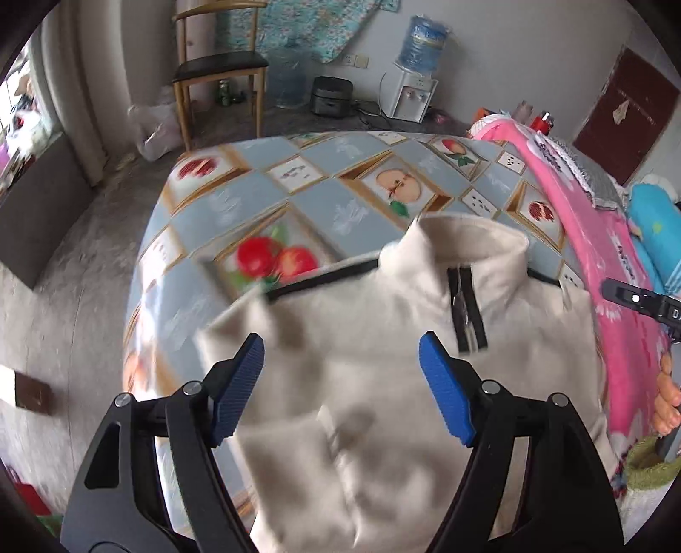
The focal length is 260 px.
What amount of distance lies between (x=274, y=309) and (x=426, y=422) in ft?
0.52

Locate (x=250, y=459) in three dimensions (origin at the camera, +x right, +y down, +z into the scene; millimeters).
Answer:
(-64, 132, 139)

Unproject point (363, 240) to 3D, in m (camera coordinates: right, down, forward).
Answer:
(0.023, -0.034, 0.293)

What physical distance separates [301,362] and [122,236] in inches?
39.18

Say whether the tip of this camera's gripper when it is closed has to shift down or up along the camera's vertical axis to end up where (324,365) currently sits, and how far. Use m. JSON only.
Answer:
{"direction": "down", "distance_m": 0.041}

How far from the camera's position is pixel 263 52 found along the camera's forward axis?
3.596ft

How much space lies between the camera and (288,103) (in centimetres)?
135.6

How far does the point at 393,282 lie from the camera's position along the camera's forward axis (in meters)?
0.25

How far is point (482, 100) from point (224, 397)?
7.779ft

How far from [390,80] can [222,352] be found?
185.0 cm

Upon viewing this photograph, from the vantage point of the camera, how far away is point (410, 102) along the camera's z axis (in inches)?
56.06

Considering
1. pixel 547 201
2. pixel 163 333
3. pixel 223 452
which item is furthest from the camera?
pixel 547 201

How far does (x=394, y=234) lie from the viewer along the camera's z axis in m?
0.31

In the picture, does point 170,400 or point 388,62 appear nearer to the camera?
point 170,400

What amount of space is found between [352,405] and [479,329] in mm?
155

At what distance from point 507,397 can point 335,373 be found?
0.482 ft

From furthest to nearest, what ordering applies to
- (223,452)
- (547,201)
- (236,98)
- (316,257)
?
(236,98)
(547,201)
(316,257)
(223,452)

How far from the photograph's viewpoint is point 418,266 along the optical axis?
237 millimetres

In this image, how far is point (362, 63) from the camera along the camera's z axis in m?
1.33

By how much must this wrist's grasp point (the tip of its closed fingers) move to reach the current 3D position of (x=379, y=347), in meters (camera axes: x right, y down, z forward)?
(0.031, 0.030, 0.082)

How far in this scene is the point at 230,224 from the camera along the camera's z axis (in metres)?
0.27

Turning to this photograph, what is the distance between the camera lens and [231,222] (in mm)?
274

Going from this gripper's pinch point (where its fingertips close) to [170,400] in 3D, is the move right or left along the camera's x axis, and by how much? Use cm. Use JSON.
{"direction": "left", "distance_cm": 5.3}

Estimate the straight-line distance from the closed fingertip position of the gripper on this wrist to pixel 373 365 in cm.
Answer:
8.4

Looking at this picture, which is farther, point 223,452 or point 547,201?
point 547,201

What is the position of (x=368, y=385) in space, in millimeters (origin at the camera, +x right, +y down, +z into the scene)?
(20, 89, 188)
